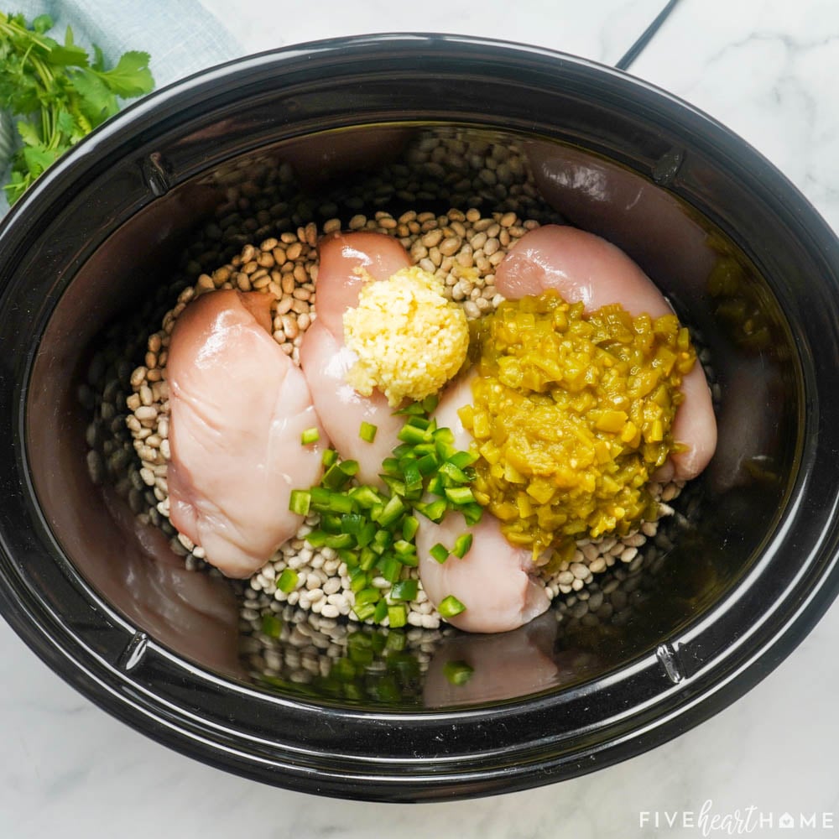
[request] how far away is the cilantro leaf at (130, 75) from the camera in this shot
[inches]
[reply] The camera is 25.3 inches from the cilantro leaf at (130, 75).
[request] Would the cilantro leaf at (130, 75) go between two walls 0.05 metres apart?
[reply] yes
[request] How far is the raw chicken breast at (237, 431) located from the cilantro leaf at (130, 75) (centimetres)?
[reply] roughly 18.7 centimetres
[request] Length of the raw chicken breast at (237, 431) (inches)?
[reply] About 5.8 inches, I think.
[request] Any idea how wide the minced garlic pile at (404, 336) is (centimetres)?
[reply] The minced garlic pile at (404, 336): about 6.2 centimetres.
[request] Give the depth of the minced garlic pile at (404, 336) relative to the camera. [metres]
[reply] Looks like 0.620 metres.
